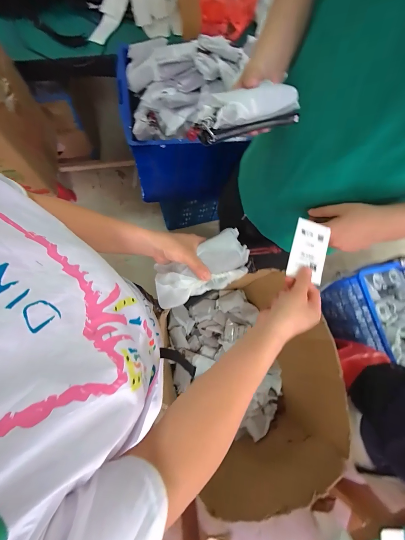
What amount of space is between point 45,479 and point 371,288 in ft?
4.861

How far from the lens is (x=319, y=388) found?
925 millimetres

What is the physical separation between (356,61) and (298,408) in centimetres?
111.2

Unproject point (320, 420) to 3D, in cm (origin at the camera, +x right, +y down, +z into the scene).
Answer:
(43.8, 55.9, 89.5)

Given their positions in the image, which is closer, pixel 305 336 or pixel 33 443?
pixel 33 443

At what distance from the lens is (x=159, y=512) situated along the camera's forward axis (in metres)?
0.218

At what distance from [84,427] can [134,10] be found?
1329mm

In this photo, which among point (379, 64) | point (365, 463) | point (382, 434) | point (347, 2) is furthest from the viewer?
point (365, 463)

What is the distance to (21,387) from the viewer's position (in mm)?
165

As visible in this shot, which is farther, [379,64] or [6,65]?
[6,65]

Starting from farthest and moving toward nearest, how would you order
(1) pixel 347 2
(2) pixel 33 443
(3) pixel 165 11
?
(3) pixel 165 11 → (1) pixel 347 2 → (2) pixel 33 443

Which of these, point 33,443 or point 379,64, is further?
point 379,64

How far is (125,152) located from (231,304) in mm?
1034

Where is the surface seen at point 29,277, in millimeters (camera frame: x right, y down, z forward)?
(-151, 6, 211)

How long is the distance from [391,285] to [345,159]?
1.256 metres

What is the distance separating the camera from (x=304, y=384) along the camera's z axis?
0.989 metres

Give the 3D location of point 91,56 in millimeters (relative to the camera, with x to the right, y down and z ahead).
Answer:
(-398, -768, 867)

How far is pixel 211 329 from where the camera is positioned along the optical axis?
120.9 centimetres

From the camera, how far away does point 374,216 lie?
0.411 m

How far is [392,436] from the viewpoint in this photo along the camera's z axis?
626mm

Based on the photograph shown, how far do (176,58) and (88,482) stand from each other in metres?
0.960

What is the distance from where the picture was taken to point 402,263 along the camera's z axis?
112.3 cm

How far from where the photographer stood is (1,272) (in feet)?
0.630
